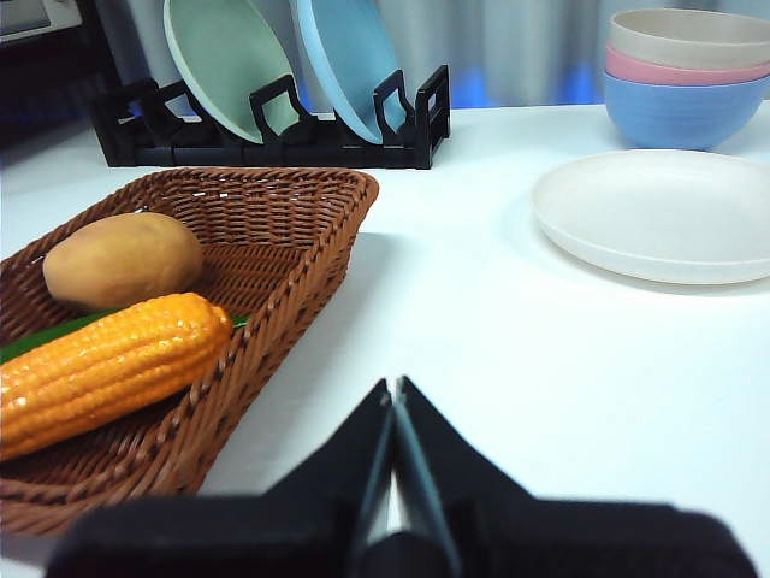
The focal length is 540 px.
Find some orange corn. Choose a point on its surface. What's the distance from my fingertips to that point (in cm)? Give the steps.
Where the fingertips would meet: pixel (399, 417), depth ≈ 12.3 cm
Orange corn: pixel (148, 349), depth ≈ 24.5 cm
Forward = object depth - fingertip depth = 24.5 - 12.3 = 12.2 cm
Right of the fingertips ≈ -11.1 cm
Down from the fingertips ≈ -0.2 cm
Total distance = √(forward² + right² + down²) = √(12.2² + (-11.1)² + (-0.2)²) = 16.5 cm
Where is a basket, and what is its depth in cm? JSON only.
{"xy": [277, 229], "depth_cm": 40.4}
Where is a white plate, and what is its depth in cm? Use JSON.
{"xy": [658, 216], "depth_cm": 41.5}
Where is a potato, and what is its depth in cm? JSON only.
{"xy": [132, 258], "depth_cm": 30.4}
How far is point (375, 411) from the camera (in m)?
0.107
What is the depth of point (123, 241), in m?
0.306
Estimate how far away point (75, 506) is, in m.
0.167
